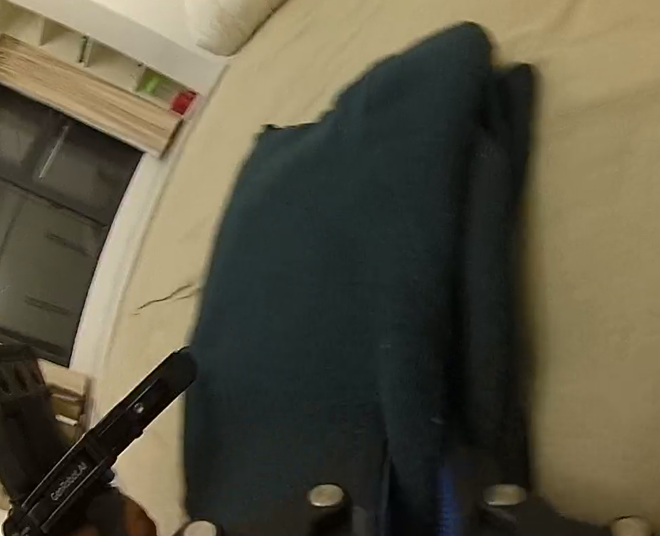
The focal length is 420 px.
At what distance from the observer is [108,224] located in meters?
2.690

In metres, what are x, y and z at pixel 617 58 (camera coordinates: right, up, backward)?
(0.107, 0.088, -0.122)

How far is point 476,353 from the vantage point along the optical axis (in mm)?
117

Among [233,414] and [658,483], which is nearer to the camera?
[658,483]

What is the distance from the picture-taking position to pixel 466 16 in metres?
0.230

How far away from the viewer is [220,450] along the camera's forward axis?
215mm

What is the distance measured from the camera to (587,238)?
0.360ft

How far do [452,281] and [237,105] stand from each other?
757 mm

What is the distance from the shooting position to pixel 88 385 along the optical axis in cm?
220.6

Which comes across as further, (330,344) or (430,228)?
(330,344)

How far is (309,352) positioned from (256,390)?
0.142 ft

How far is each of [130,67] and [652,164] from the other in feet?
10.135

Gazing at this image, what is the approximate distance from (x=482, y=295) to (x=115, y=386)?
0.906m

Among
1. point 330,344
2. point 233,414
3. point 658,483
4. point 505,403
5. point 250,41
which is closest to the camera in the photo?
point 658,483

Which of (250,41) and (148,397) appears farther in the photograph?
(250,41)

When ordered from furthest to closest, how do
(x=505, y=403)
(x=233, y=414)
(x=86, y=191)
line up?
(x=86, y=191)
(x=233, y=414)
(x=505, y=403)

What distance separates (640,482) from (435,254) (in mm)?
95

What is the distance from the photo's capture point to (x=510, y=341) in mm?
117

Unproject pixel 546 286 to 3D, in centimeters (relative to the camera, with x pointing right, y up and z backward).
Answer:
(6.6, -0.5, -11.6)

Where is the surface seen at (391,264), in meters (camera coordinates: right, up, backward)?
(0.022, 0.001, -0.148)

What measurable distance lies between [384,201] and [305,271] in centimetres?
5.4

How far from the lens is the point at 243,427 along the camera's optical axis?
204 mm

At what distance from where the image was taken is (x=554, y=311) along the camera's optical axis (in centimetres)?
11.1
